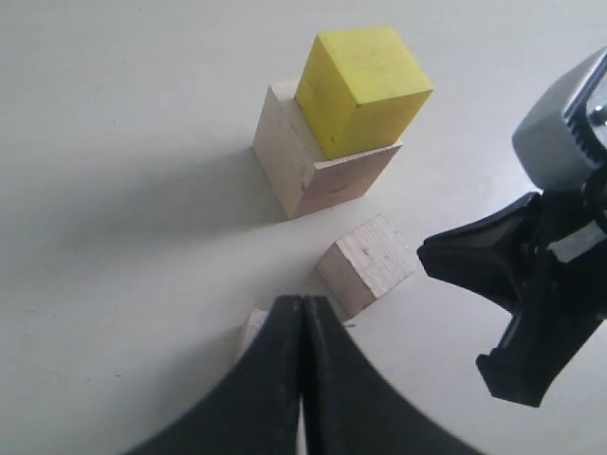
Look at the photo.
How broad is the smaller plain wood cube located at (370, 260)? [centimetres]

6.6

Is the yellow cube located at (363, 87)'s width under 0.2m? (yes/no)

yes

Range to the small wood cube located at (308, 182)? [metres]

0.342

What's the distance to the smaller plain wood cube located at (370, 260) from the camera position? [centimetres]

33.7

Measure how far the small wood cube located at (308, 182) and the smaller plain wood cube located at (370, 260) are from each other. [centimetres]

7.2

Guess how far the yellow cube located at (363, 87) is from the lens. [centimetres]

28.8

